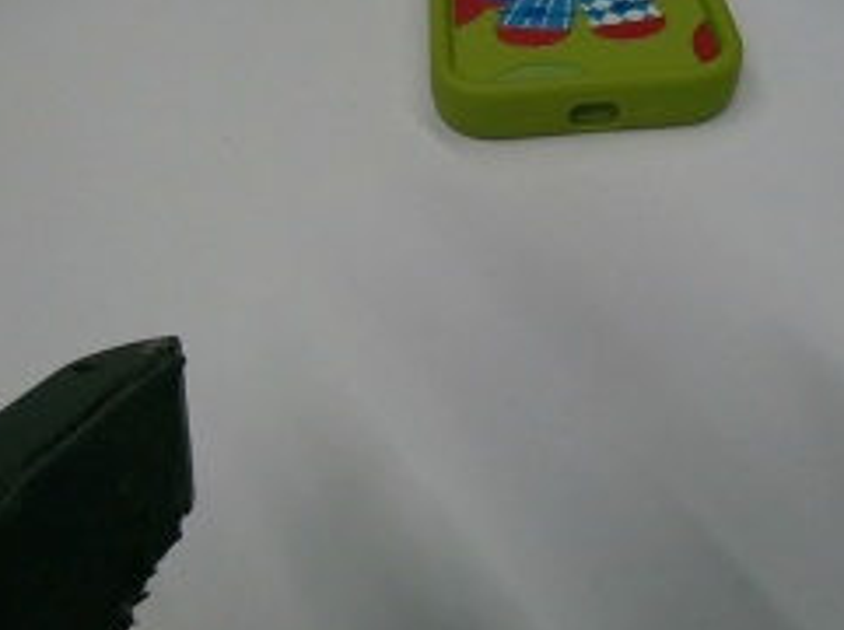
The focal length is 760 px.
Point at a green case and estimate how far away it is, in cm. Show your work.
Position in the image: (583, 26)
Opposite edges: (432, 10), (726, 10)
Apparent size = 726 - 432 = 294 px
Actual size: about 7.4 cm
Depth = focal length * actual size / apparent size = 760 * 7.4 / 294 = 19.1 cm
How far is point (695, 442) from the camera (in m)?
0.14
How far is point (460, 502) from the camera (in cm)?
13.4
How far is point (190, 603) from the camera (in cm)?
12.7
